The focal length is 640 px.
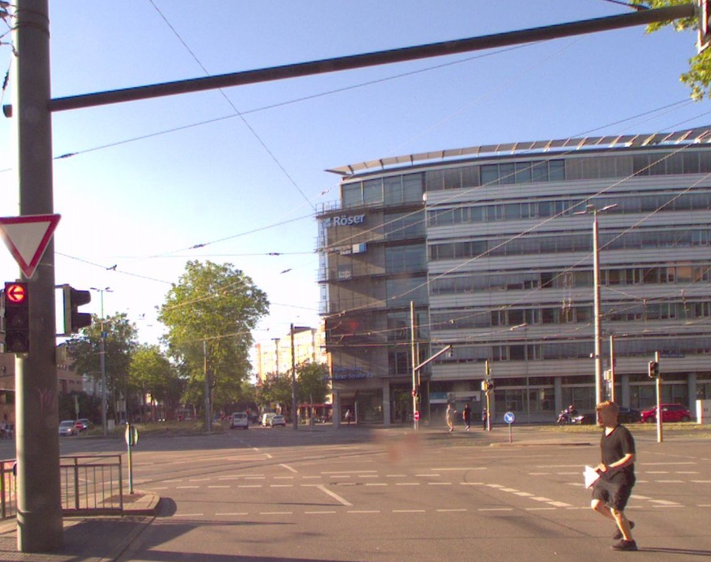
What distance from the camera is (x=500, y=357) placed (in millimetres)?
61800

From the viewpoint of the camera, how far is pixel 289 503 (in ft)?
34.6

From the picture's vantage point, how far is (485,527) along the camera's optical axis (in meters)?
8.40

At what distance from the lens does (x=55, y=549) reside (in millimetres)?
6549

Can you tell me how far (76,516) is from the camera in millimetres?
8986

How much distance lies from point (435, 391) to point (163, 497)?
5369 cm

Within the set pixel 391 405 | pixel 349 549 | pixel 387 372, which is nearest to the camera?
pixel 349 549

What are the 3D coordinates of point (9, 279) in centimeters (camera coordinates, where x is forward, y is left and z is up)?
(703, 403, 8)

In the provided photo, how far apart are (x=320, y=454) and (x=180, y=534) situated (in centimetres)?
1645

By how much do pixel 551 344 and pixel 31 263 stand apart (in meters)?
59.3

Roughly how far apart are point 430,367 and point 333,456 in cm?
4008

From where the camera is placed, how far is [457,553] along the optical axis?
6.76 meters

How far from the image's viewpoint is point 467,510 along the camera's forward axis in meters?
9.97

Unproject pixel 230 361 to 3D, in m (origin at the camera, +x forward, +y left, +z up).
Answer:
(75.09, 15.16, -9.24)

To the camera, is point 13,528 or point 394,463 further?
point 394,463

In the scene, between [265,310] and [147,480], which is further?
[265,310]

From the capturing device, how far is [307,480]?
1456 cm

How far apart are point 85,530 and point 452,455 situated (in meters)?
15.7

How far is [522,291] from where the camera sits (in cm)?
6299

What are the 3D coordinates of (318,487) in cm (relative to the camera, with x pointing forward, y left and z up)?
(1304, 78, -426)

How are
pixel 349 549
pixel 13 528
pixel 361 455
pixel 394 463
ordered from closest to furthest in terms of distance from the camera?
pixel 349 549, pixel 13 528, pixel 394 463, pixel 361 455

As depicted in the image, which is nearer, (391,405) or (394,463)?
(394,463)

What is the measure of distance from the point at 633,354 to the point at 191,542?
202ft
